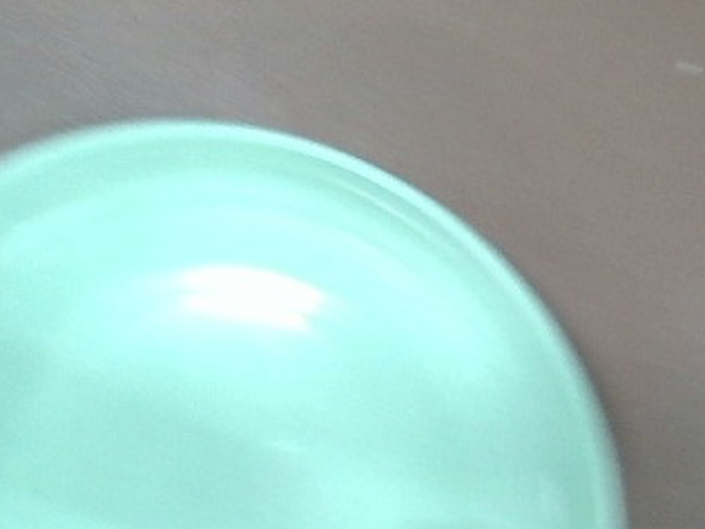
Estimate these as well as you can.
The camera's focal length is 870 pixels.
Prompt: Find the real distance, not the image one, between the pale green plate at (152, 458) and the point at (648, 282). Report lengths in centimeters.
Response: 13.5 centimeters

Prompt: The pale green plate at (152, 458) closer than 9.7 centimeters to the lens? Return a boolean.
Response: False

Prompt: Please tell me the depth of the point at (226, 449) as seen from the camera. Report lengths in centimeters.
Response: 22.2 centimeters

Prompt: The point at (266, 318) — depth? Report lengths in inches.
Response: 8.7 inches

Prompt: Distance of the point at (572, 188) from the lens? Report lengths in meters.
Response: 0.220 meters

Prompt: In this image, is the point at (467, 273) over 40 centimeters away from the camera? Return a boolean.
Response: False

